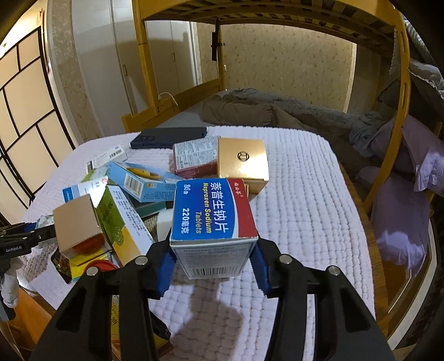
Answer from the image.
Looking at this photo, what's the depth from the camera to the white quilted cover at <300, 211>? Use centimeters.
20 centimeters
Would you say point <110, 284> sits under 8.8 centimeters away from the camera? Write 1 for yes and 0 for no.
1
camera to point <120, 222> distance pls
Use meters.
0.14 meters
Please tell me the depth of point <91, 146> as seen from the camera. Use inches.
15 inches
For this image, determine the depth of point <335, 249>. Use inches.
6 inches
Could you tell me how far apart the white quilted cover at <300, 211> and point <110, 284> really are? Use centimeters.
21 centimeters
